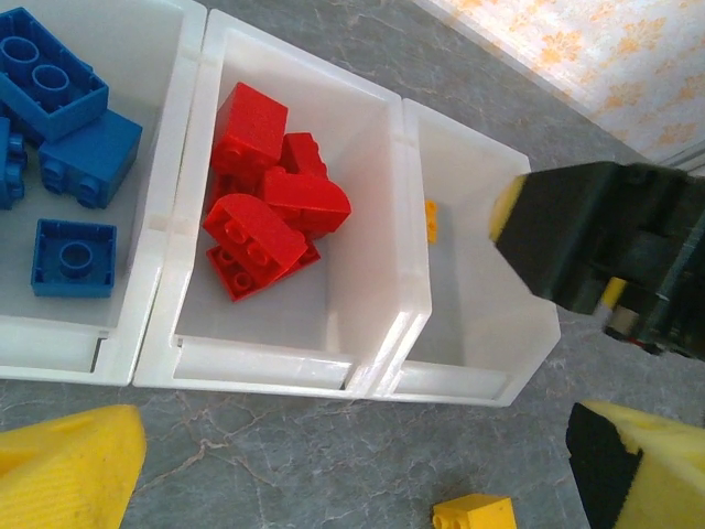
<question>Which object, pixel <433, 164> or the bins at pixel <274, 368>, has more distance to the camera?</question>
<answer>pixel <433, 164></answer>
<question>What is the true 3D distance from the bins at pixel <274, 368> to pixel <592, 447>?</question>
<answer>~15.5 cm</answer>
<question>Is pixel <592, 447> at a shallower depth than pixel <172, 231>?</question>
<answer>yes</answer>
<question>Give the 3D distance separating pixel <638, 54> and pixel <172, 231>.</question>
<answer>~63.8 cm</answer>
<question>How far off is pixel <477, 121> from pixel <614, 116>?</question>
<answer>~33.1 cm</answer>
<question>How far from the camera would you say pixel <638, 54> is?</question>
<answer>~55.0 cm</answer>
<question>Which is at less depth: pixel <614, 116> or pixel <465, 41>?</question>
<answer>pixel <465, 41></answer>
